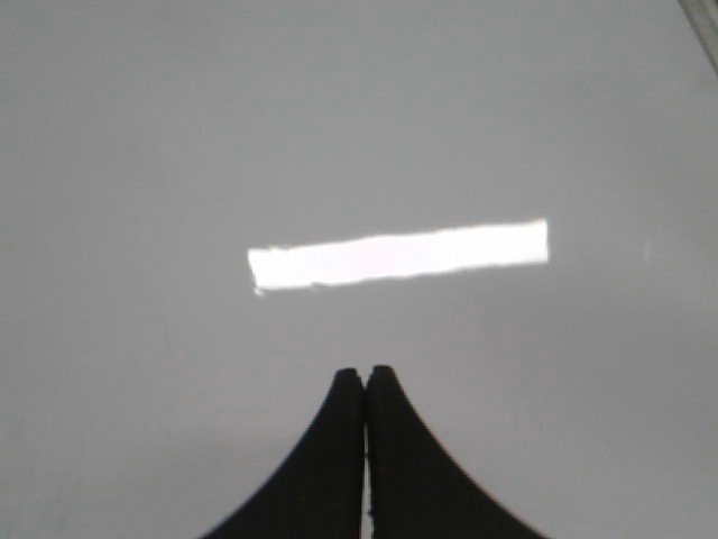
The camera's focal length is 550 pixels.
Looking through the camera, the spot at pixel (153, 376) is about 23.6 centimeters away.
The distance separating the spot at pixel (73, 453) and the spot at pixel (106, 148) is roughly 15.2 centimeters.
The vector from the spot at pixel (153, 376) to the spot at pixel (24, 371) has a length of 5.7 centimeters.
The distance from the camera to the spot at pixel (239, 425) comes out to 22.5 centimeters.
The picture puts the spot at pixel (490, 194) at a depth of 27.3 centimeters.
